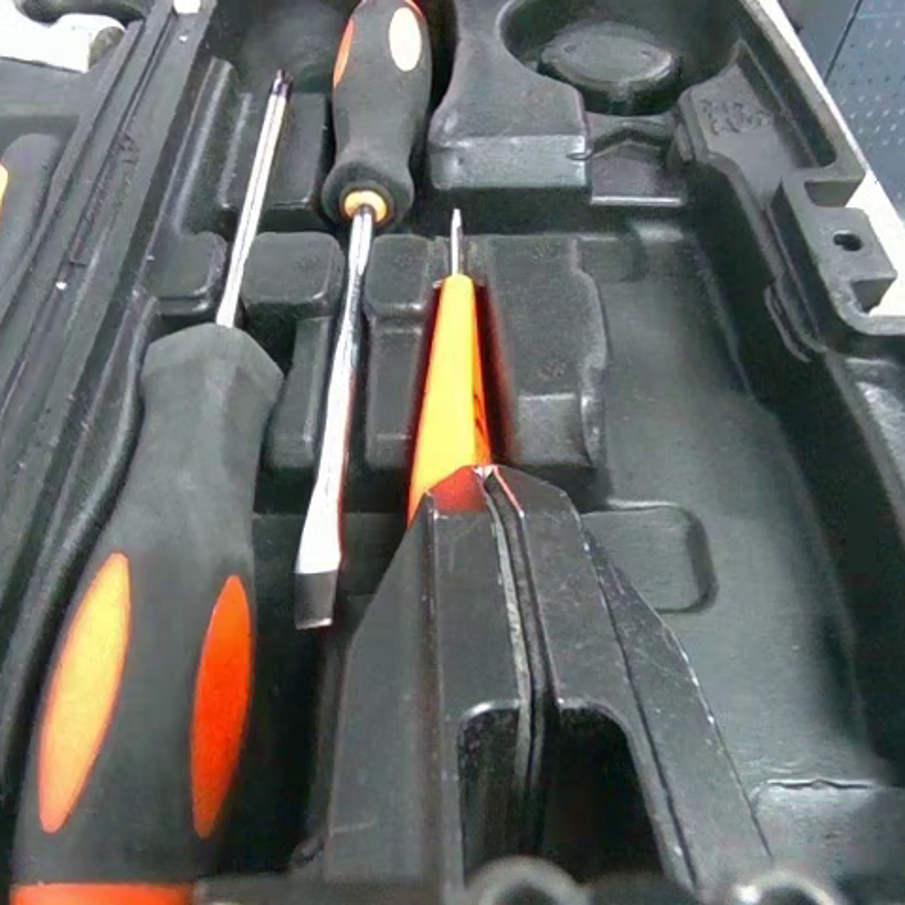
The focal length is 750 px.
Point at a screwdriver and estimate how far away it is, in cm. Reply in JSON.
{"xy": [136, 740], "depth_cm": 8.7}
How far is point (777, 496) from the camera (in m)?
0.130
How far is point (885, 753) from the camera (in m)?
0.104
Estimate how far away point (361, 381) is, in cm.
13.1
